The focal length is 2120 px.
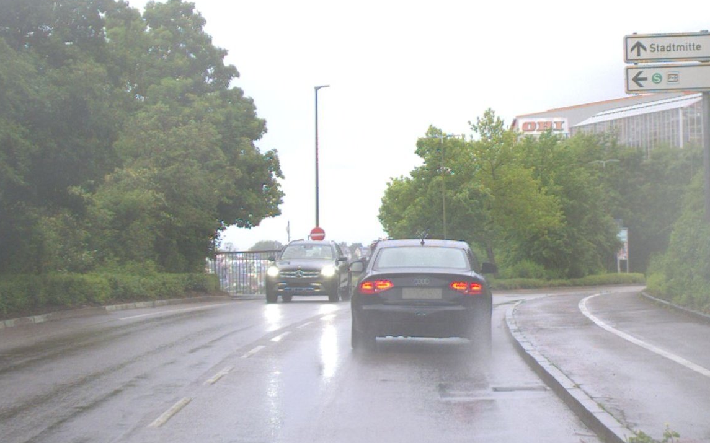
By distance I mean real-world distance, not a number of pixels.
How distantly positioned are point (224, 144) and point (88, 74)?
65.4ft

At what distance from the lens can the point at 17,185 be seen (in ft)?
116

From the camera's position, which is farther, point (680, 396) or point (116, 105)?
point (116, 105)

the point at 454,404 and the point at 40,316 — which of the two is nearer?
the point at 454,404

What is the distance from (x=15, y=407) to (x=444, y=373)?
8603 millimetres

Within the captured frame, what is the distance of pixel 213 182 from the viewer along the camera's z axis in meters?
54.7

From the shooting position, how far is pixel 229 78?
66047 millimetres

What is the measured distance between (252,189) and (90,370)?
40320 mm

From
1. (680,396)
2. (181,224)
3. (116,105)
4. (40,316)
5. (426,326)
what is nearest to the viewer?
(680,396)

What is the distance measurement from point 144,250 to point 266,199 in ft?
42.2

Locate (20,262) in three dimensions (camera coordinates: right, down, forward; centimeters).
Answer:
(-644, 78, 4104)

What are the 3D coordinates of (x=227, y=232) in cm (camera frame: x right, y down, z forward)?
(-389, 33, 6484)

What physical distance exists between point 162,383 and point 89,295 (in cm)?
1982

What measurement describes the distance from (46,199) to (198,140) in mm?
17227

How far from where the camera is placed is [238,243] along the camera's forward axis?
64.1 meters

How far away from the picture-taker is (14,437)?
50.2 ft

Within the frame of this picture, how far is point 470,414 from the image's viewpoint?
25.2 metres

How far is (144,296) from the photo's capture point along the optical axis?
45683 mm

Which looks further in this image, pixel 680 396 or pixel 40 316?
pixel 40 316

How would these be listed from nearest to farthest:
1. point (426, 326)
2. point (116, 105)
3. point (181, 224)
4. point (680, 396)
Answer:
point (680, 396) < point (426, 326) < point (116, 105) < point (181, 224)

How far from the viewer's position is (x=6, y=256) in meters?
41.0

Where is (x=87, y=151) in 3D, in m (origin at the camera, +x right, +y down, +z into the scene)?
(-4.55, -1.18, 36.21)

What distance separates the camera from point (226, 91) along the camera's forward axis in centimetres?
6390
